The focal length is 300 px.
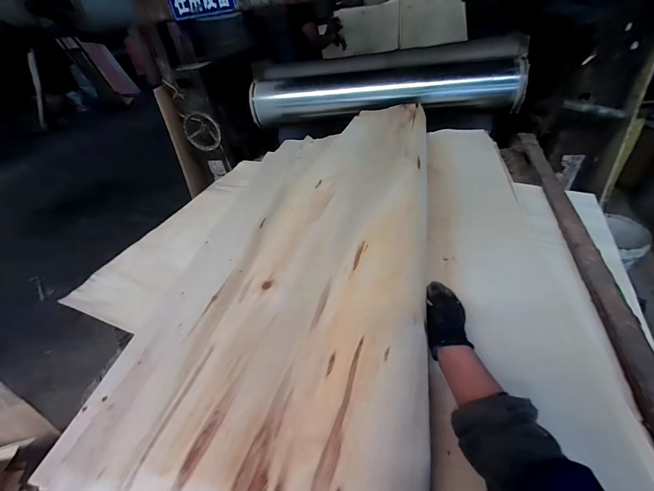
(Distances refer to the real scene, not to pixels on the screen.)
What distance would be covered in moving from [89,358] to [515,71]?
2410mm

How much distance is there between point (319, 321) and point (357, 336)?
0.060 meters

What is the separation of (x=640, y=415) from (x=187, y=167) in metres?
1.516

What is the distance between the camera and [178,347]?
54.7cm

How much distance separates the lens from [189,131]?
122.4 cm

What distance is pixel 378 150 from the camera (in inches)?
31.14

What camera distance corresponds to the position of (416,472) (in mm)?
322

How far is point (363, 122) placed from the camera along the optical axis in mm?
1011

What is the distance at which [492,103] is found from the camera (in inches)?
45.54

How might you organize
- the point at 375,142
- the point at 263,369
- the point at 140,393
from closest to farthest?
the point at 263,369 < the point at 140,393 < the point at 375,142

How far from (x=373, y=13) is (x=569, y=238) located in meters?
2.352

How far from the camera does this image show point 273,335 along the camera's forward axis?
1.457 ft

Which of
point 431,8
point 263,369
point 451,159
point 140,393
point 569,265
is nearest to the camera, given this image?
point 263,369

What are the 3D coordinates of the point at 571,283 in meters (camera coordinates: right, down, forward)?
(0.506, 0.079, 0.628)

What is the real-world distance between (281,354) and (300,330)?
42 mm

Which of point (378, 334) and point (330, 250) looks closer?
point (378, 334)

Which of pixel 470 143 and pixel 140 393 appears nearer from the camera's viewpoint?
pixel 140 393

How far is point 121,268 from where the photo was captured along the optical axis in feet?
2.681

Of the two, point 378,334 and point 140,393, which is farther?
point 140,393

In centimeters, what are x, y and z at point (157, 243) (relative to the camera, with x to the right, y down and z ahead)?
(-50.5, -0.4, 90.3)

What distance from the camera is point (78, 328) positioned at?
5.783 ft

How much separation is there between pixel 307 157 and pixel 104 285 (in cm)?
74.0

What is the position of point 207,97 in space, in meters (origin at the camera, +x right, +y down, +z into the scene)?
(-0.462, -0.574, 1.177)
